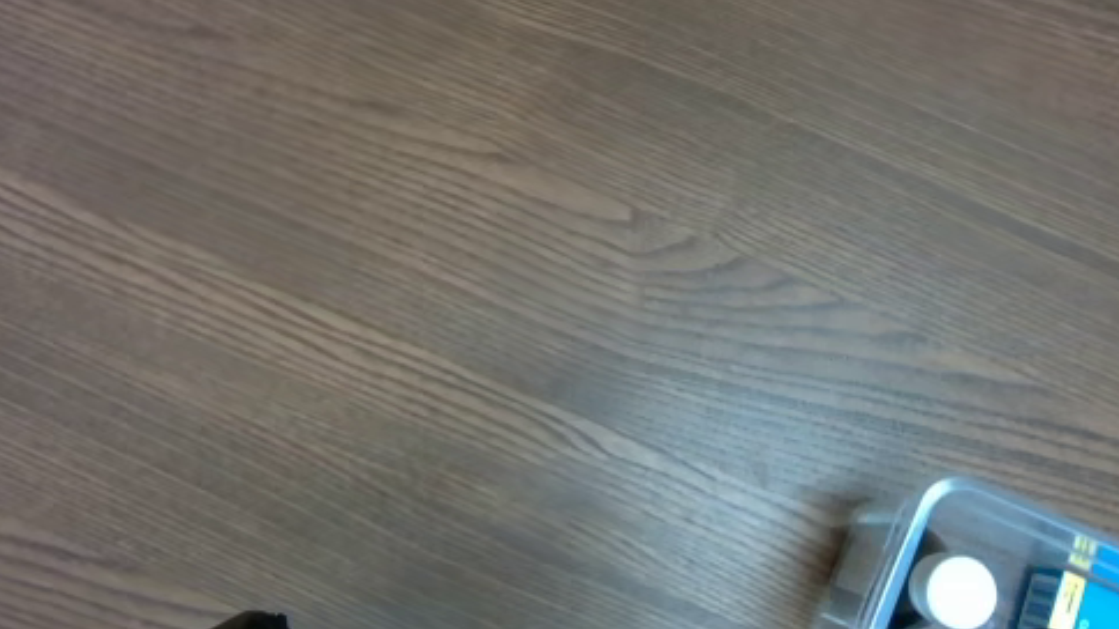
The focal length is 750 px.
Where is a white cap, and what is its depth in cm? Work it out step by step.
Position in the image: (956, 593)
Endpoints: (912, 592), (997, 592)
Span in pixels = 997 - 912 = 85 px
Real span ≈ 3.4 cm
Depth = focal length * real span / span in pixels = 750 * 3.4 / 85 = 30.0 cm
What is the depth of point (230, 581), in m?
0.387
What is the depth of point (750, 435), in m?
0.423
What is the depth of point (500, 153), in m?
0.431
